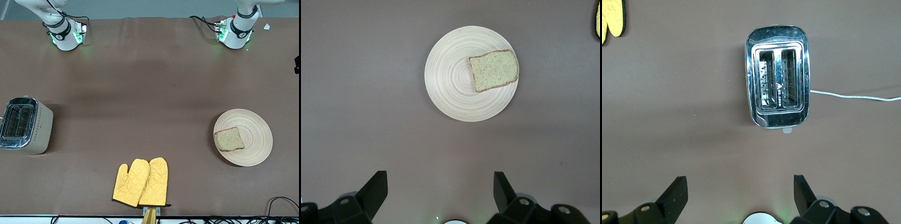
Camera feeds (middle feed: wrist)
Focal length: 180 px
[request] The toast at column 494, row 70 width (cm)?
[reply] 14.3 centimeters.
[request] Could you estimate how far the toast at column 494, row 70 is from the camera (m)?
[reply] 0.573 meters.
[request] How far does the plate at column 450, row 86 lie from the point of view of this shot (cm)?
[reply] 61.4 centimeters.
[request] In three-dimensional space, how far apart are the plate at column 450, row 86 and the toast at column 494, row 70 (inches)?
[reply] 5.9 inches.
